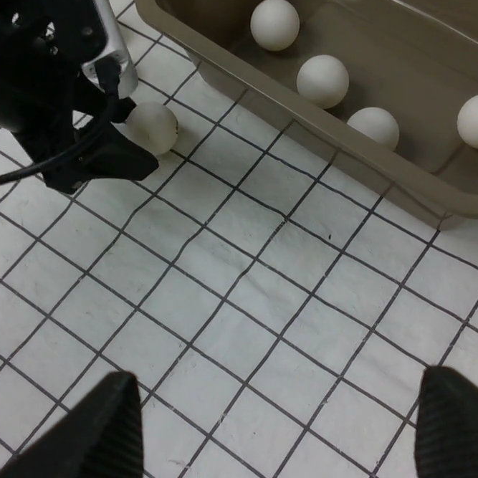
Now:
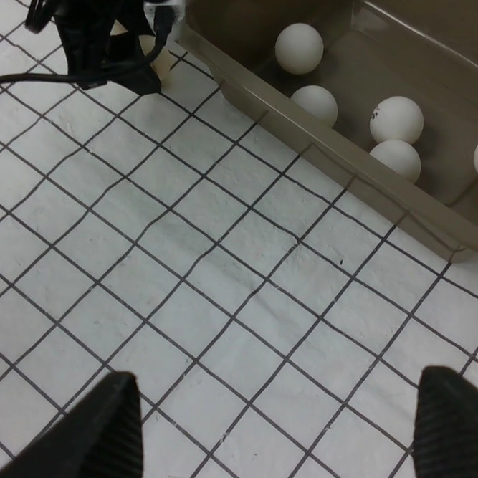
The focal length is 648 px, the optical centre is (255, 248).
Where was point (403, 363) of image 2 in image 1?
[397, 333]
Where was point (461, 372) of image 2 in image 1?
[454, 338]
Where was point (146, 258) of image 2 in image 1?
[133, 245]
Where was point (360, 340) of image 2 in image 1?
[353, 313]
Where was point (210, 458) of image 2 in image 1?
[209, 439]
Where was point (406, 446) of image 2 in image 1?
[404, 416]
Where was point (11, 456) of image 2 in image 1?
[10, 452]
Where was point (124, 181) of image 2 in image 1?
hidden
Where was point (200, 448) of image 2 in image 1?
[199, 430]
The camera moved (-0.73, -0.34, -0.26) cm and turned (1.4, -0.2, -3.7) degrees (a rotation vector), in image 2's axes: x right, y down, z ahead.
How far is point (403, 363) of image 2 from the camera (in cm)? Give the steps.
Match in image 1: (397, 333)
Lens distortion: small
With the camera's turn undone = (397, 333) rotated by (-1.4, 0.2, 3.7) degrees = (394, 358)
Disparity in x = 394 - 403 = -9 px, too small to triangulate
Depth by eye ~ 43.7 cm
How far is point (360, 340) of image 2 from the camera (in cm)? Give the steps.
Match in image 1: (353, 313)
Lens distortion: small
With the camera's turn undone = (353, 313) rotated by (-1.4, 0.2, 3.7) degrees = (351, 335)
Disparity in x = 351 - 360 = -9 px, too small to triangulate
Depth by eye ~ 44.5 cm
